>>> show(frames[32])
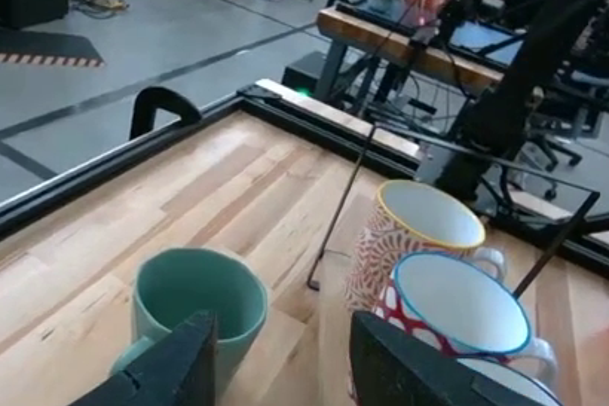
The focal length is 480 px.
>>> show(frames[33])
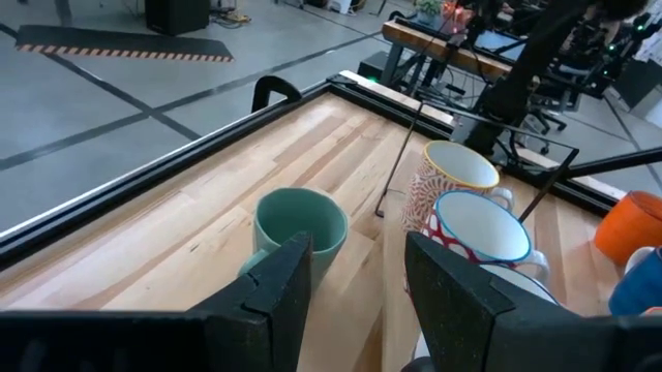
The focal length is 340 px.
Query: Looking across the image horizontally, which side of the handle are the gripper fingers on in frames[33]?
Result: Left.
